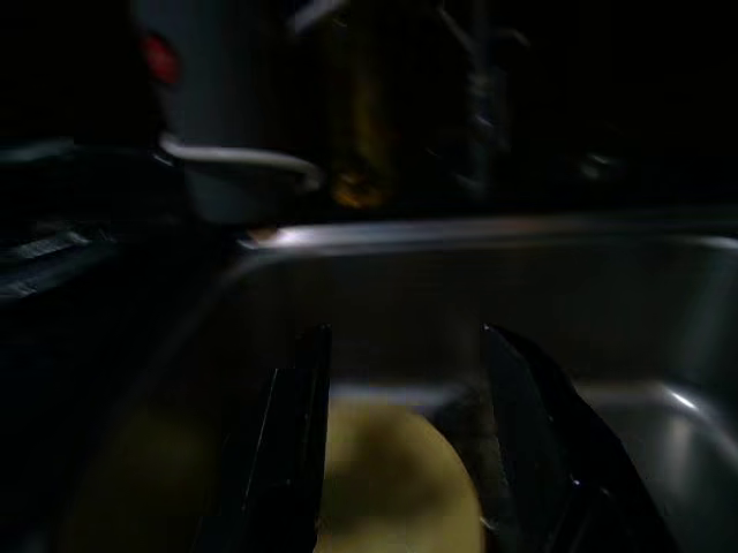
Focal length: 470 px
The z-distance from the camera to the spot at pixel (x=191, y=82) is 41 cm.
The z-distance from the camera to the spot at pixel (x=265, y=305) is 46 cm.
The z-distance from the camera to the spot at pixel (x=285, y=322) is 48 cm.
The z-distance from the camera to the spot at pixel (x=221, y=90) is 41 cm.
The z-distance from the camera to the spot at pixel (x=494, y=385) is 10 cm.
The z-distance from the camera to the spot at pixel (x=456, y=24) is 43 cm.
